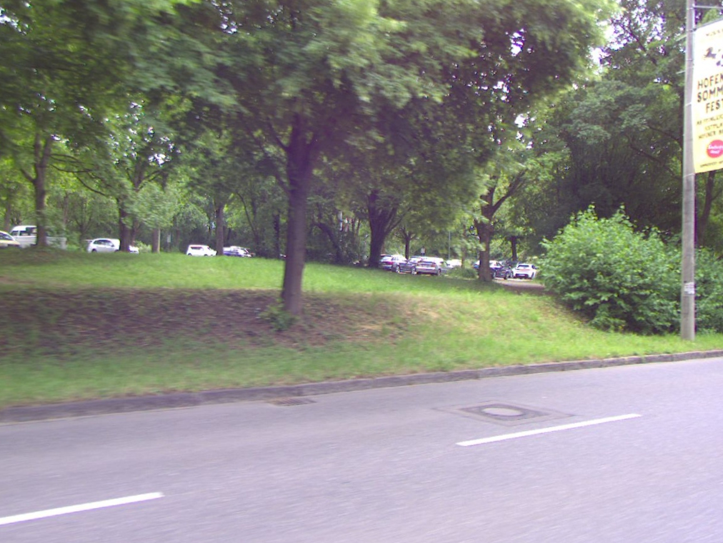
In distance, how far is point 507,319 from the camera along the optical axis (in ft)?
53.3

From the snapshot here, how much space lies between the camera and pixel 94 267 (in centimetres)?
1854

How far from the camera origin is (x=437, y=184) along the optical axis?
531 inches

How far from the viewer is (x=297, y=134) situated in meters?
12.8

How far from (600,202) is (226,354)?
23.2 metres

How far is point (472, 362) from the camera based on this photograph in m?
10.9

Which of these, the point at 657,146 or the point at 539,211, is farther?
the point at 539,211

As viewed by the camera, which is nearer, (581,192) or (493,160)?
(493,160)

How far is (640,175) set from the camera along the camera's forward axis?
2880 cm

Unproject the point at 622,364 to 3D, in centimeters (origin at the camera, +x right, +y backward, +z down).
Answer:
(492, -1237, 170)

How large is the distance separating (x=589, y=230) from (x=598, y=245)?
0.73 m

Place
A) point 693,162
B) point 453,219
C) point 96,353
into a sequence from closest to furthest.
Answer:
point 96,353, point 453,219, point 693,162

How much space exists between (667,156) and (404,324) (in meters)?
19.4

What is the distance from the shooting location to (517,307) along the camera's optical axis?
17.5 m

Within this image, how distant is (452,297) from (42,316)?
1050cm

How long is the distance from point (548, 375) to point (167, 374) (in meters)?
6.14

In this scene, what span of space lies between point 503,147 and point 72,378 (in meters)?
8.94

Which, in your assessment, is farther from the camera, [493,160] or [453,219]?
[453,219]

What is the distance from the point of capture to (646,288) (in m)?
18.6

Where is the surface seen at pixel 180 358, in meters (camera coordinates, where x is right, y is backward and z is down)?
(-2.82, -9.31, 1.30)

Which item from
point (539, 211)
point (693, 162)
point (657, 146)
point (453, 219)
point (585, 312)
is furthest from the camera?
point (539, 211)

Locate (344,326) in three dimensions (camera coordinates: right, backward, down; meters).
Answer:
(-0.39, -13.11, 1.12)

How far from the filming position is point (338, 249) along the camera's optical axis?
31.7 m
